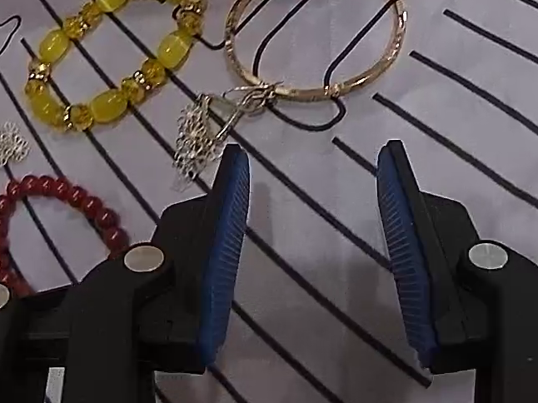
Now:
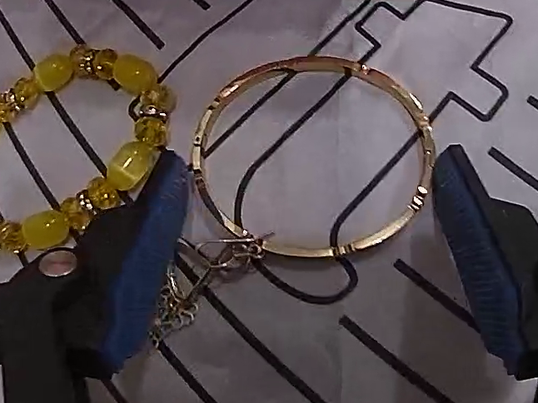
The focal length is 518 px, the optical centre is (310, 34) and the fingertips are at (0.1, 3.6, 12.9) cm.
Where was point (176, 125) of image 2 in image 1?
[209, 19]
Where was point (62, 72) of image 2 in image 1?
out of view
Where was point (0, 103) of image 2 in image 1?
[70, 24]
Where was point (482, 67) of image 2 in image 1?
out of view
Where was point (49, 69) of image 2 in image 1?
out of view
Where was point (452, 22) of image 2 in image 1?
out of view
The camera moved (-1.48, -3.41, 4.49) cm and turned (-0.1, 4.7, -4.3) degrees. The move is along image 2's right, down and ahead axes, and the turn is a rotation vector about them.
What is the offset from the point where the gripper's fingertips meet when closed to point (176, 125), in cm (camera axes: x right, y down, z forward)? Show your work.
Same point in image 1: (209, 19)
Lens distortion: small
With the camera's turn undone = (209, 19) rotated by (0.1, -4.7, 4.3) degrees = (166, 8)
Parallax in y = 8 - 125 = -117 px
Pixels from centre = 8 - 34 = -26 px
Depth = (focal length * move down - pixels from centre * move ahead) / parallax = (518 * (-3.41) - (-26) * 4.49) / (-117) = (-1766.38 - (-116.74)) / (-117) = -1649.64 / (-117) = 14.1 cm
Right of the camera: about -3.8 cm
Down from the camera: about 2.6 cm
Offset = (right, down, depth) - fingertips = (-3.8, 2.6, 14.1) - (0.1, 3.6, 12.9) = (-3.9, -1.0, 1.2) cm
If I closed now, would that point be between the fingertips? maybe
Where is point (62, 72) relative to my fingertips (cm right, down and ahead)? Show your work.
Same point in image 1: out of view, so can't triangulate
Estimated depth: about 14.7 cm
Right of the camera: about -7.7 cm
Down from the camera: about 1.2 cm
Offset = (right, down, depth) - fingertips = (-7.7, 1.2, 14.7) - (0.1, 3.6, 12.9) = (-7.8, -2.4, 1.8) cm
If I closed now, would that point be between the fingertips? no
